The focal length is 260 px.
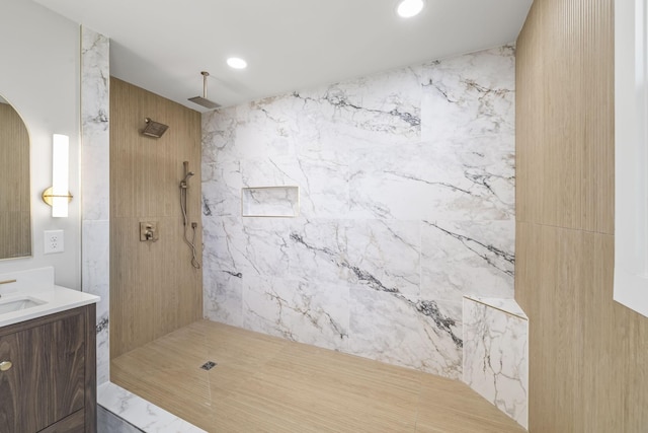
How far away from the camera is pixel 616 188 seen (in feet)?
2.24

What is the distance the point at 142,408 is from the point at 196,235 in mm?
1754

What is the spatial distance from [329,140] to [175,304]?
2.34m

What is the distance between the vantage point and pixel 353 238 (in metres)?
2.30

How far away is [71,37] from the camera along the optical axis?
5.29 ft

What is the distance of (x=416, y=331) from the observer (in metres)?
2.07

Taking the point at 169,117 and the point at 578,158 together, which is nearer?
the point at 578,158

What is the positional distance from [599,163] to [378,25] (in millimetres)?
1425

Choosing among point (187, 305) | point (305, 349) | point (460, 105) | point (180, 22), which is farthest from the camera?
point (187, 305)

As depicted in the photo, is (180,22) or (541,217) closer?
(541,217)

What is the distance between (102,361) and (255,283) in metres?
1.29

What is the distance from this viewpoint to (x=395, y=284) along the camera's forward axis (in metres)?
2.14

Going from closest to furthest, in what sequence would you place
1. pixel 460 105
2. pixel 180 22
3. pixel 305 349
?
pixel 180 22, pixel 460 105, pixel 305 349

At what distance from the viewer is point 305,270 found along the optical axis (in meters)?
2.52

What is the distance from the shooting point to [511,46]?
5.90 ft

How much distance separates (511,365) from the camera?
5.19 ft

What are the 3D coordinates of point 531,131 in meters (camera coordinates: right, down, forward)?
(1.17, -0.48, 1.48)

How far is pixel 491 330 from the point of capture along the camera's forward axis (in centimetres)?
171

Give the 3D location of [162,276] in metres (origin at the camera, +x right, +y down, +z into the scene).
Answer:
(-1.64, 0.61, 2.66)

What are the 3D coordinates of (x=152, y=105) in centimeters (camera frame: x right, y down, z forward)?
(-169, -109, 257)

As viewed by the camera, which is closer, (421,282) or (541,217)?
(541,217)

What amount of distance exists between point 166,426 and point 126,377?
810 mm

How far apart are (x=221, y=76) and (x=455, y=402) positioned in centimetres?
306
